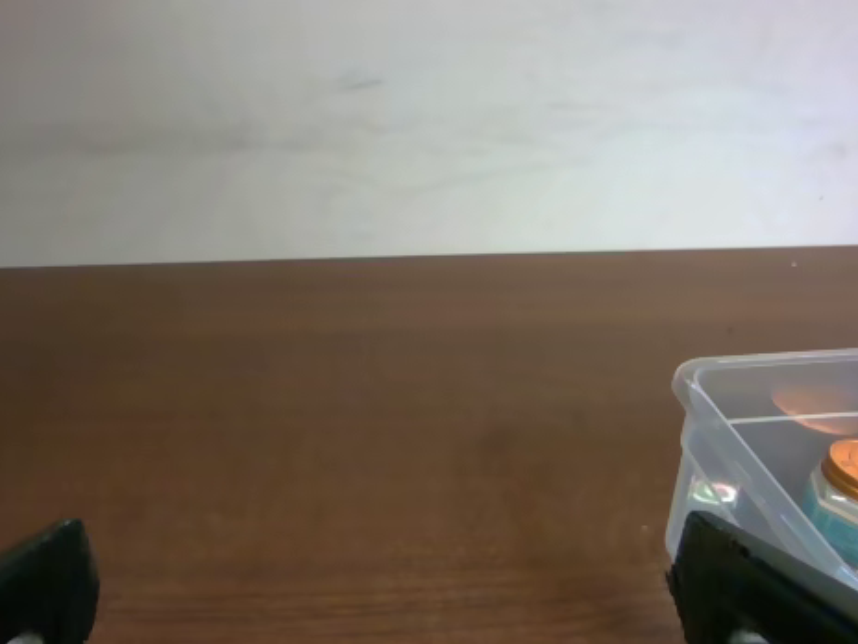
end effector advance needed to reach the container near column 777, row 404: 6.2 inches
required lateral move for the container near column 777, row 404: right
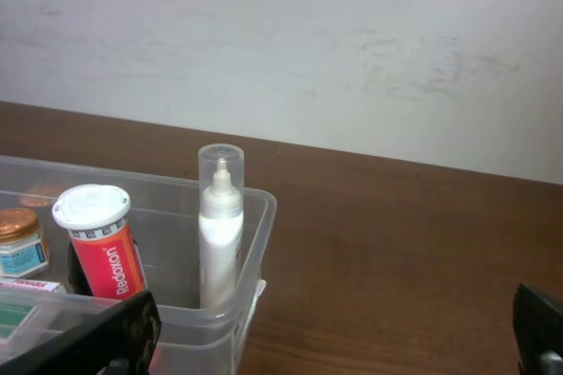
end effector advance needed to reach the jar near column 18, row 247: 6.3 inches
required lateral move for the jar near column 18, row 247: left
